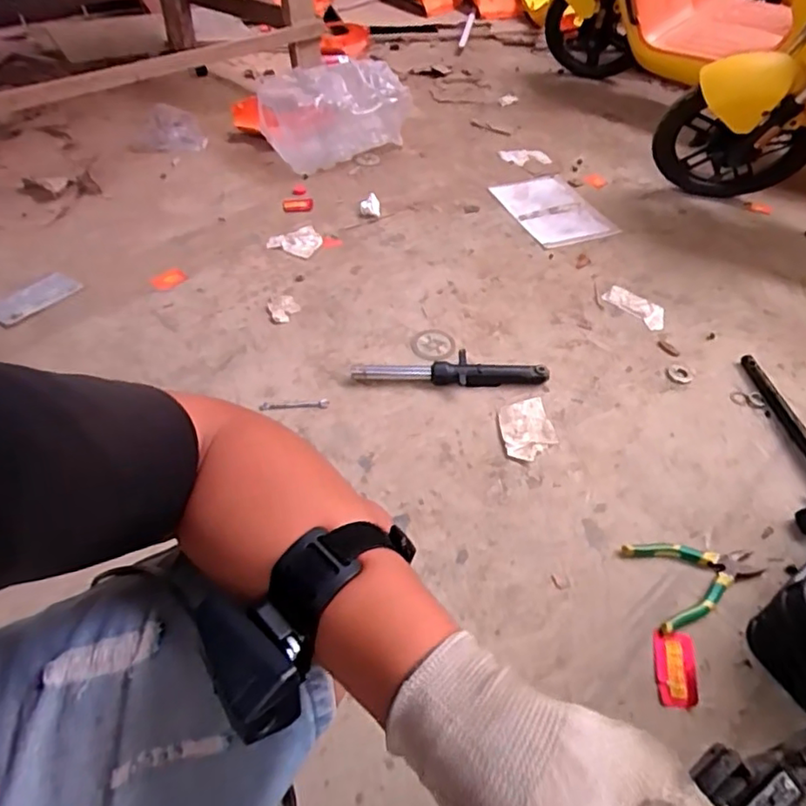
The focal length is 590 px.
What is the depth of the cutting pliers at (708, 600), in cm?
85.2
